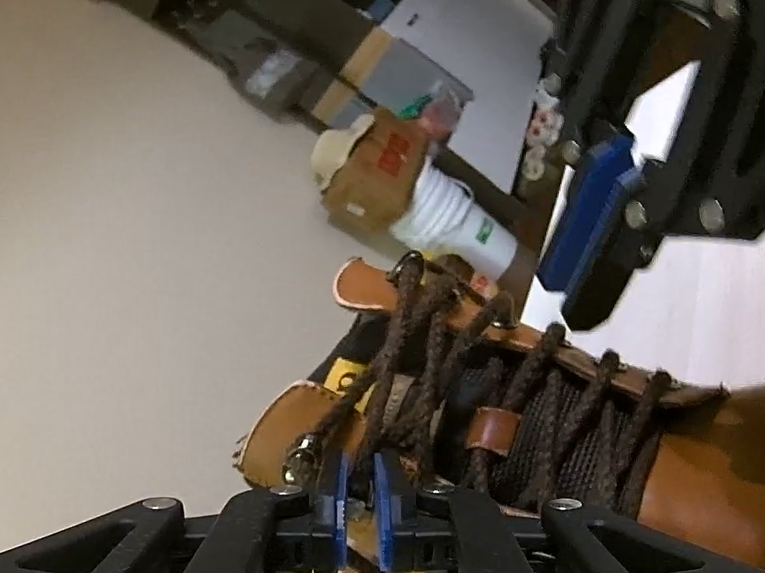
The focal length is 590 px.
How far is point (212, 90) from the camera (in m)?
2.189
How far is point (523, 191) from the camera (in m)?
2.311
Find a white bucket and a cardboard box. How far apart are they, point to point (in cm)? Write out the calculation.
White bucket: at (442, 218), depth ≈ 212.0 cm
Cardboard box: at (369, 191), depth ≈ 206.4 cm
Gap in the image plane ≈ 28.4 cm
Depth gap = 212.0 - 206.4 = 5.6 cm
Distance = √(gap in the image plane² + depth gap²) = √(28.4² + 5.6²) = 28.9 cm
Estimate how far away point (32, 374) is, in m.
1.489
